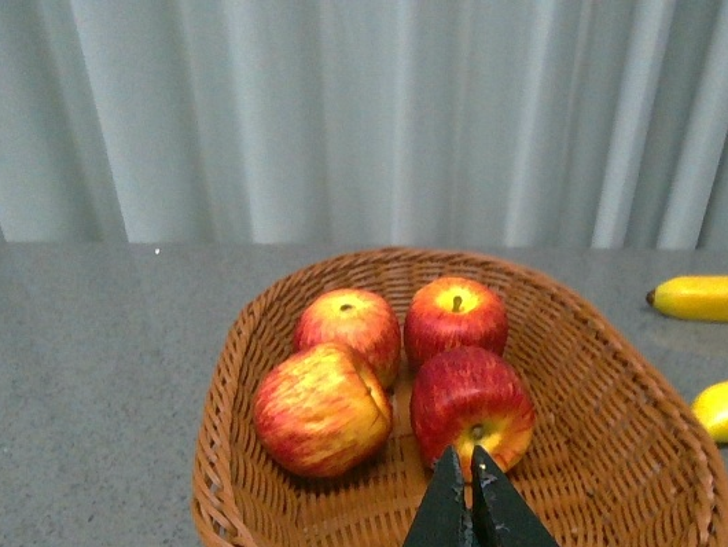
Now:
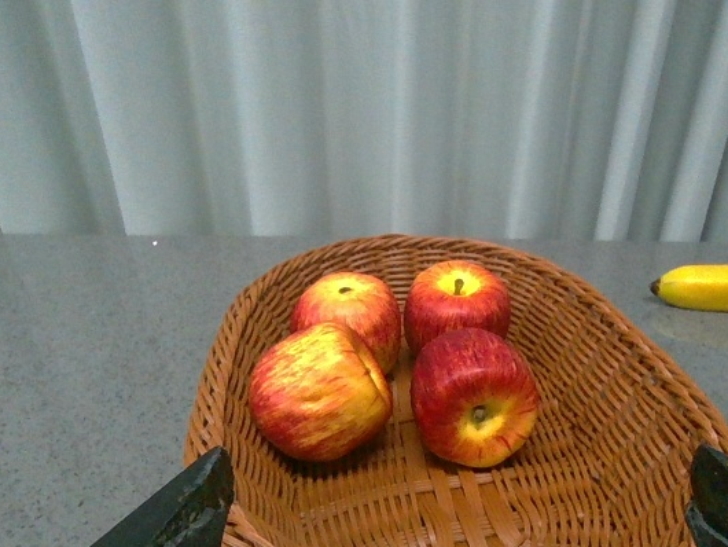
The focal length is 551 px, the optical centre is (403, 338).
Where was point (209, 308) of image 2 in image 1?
[212, 319]
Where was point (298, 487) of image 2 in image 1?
[302, 502]
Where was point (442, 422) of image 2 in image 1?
[441, 441]
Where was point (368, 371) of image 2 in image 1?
[369, 390]
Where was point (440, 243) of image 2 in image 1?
[439, 257]
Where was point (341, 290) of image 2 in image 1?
[342, 308]
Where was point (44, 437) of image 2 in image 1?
[53, 451]
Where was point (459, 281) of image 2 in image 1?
[458, 298]
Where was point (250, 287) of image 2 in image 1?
[253, 303]
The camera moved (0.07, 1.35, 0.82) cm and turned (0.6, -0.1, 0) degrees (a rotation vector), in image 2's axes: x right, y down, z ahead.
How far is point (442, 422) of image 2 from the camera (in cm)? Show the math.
In image 1: (441, 441)
Lens distortion: small
Corrected for the turn = (441, 441) rotated by (-0.6, 0.1, 0) degrees = (442, 447)
Disparity in y = 447 - 422 = 25 px
Pixels from centre = 447 - 338 = 109 px
Depth = (focal length × move down - pixels from centre × move ahead) / disparity = (551 × 1.35 - 109 × 0.82) / 25 = (743.85 - 89.38) / 25 = 654.47 / 25 = 26.2 cm
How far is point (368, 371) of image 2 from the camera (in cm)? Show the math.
In image 1: (369, 390)
Lens distortion: small
Corrected for the turn = (369, 390) rotated by (-0.6, 0.1, 0) degrees = (370, 396)
Disparity in y = 396 - 371 = 25 px
Pixels from centre = 396 - 338 = 58 px
Depth = (focal length × move down - pixels from centre × move ahead) / disparity = (551 × 1.35 - 58 × 0.82) / 25 = (743.85 - 47.56) / 25 = 696.29 / 25 = 27.9 cm
